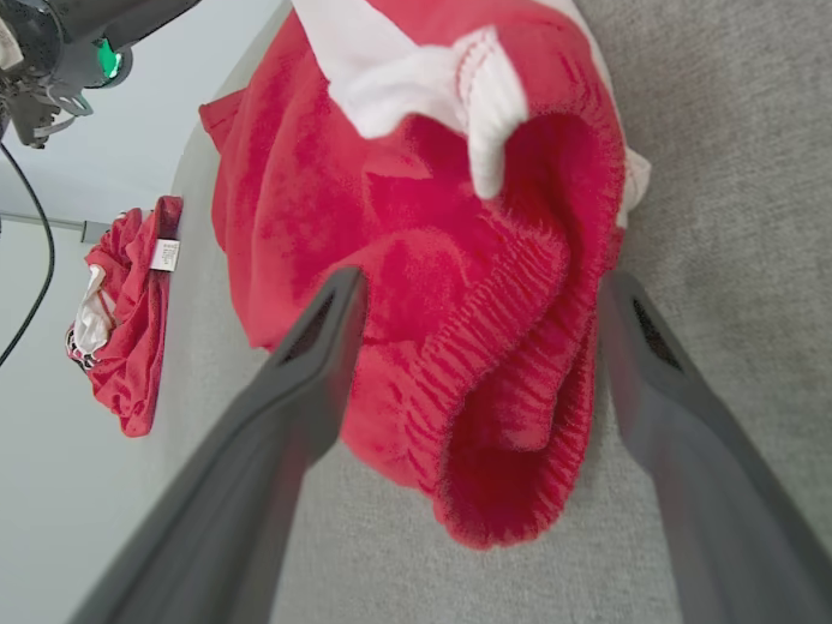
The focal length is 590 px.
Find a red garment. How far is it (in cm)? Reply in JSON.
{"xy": [125, 372], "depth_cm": 49.7}
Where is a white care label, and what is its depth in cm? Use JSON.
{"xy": [168, 246], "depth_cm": 49.8}
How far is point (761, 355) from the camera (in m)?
0.115
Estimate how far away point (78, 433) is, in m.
1.044
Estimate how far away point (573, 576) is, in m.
0.147
